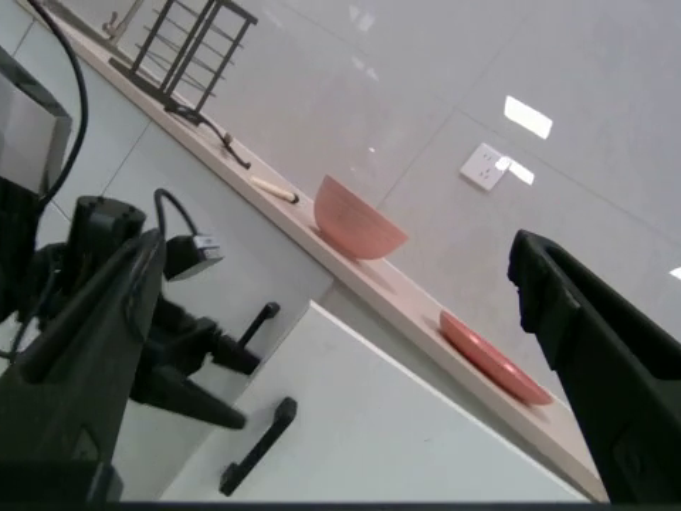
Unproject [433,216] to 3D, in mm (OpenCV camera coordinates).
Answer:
(219, -92, 1123)

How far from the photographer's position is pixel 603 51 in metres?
1.012

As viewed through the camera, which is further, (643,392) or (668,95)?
(668,95)

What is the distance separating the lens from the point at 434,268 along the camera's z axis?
1.116 metres

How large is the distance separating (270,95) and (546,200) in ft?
2.547

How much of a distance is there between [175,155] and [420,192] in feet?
2.098

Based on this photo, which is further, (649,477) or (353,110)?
(353,110)

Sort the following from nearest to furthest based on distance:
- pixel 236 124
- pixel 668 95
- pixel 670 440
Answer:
1. pixel 670 440
2. pixel 668 95
3. pixel 236 124

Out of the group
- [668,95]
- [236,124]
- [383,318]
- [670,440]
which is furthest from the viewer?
[236,124]

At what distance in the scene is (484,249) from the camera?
3.541ft

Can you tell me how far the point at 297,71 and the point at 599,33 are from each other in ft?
2.356

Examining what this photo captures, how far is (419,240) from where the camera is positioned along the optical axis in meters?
1.132

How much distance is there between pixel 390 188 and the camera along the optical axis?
1164 mm

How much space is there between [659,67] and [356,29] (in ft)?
2.234

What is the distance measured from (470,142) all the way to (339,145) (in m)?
0.327

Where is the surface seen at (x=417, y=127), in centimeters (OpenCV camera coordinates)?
(18.7, -31.3, 114.7)

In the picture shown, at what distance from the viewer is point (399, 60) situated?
3.846 feet

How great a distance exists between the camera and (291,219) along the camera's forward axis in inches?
22.62

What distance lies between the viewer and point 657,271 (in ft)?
3.158

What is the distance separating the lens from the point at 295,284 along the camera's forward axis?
0.581 m

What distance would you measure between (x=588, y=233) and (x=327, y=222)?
0.664m

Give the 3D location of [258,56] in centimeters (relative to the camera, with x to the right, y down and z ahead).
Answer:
(-23.7, -57.7, 132.8)

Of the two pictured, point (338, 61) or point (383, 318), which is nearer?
point (383, 318)
